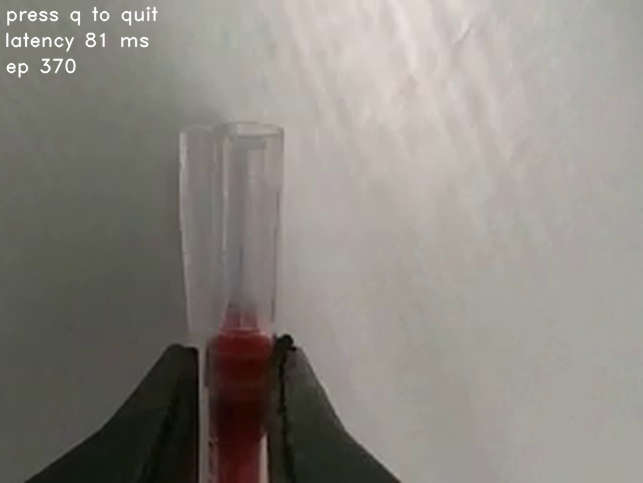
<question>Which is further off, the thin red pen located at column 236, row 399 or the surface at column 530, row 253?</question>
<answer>The surface at column 530, row 253.</answer>
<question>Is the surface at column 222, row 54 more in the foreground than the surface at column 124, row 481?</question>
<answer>No.</answer>
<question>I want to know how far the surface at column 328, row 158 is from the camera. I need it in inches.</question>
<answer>6.6 inches.</answer>
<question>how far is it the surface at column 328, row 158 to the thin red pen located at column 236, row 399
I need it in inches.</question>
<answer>2.1 inches.</answer>
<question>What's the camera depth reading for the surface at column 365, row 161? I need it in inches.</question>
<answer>6.7 inches.</answer>
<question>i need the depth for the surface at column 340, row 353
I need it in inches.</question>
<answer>6.9 inches.</answer>
